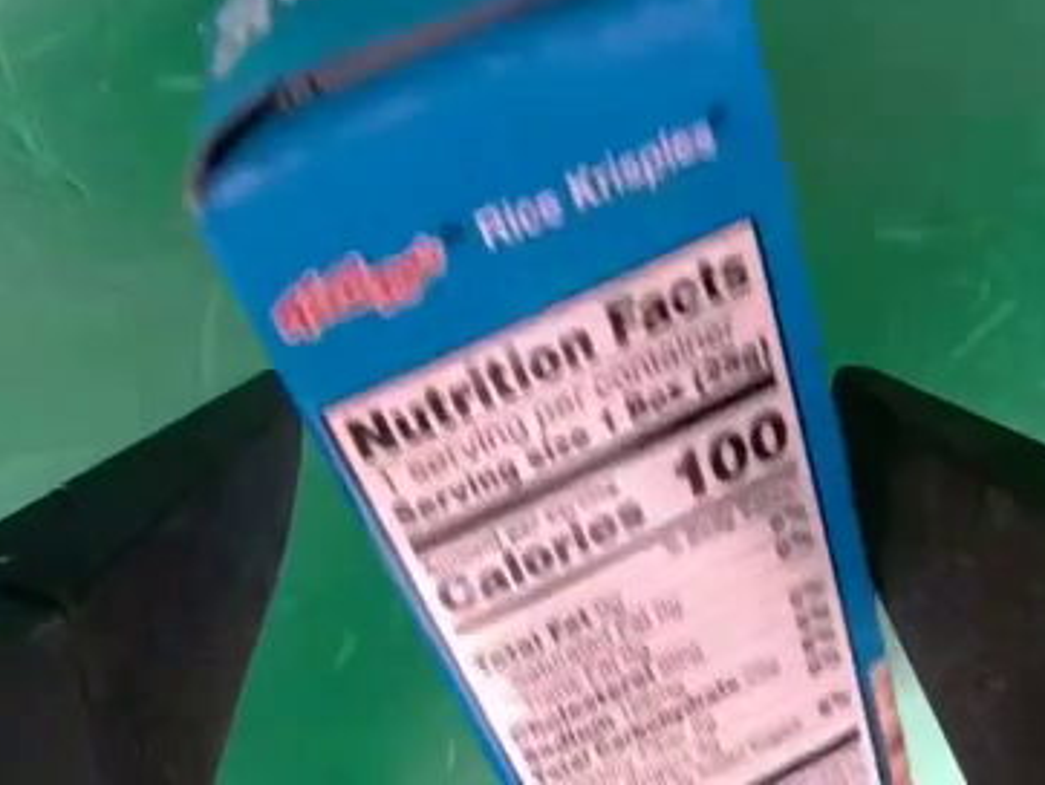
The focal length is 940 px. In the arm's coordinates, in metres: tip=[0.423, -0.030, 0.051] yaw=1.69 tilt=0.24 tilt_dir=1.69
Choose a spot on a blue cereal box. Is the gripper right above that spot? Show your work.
Blue cereal box: at (495, 203)
Going straight down, the gripper lands at: (593, 421)
Error right in the image ≈ -0.017 m
Error up in the image ≈ 0.035 m
Image right, in the arm's axes = (cos(yaw), sin(yaw)) = (cos(1.69), sin(1.69)) = (-0.119, 0.993)
Image up, in the arm's axes = (-sin(yaw), cos(yaw)) = (-0.993, -0.119)
Move = error right × image right + error up × image up = -0.017 × (-0.119, 0.993) + 0.035 × (-0.993, -0.119) = (-0.033, -0.021) m
Target = tip + move = (0.423, -0.030) + (-0.033, -0.021) = (0.390, -0.051) m
Distance to move = √((-0.033)² + (-0.021)²) = 0.039 m
Lined up (within 0.02 m)? 0.039 ≥ 0.02, so no
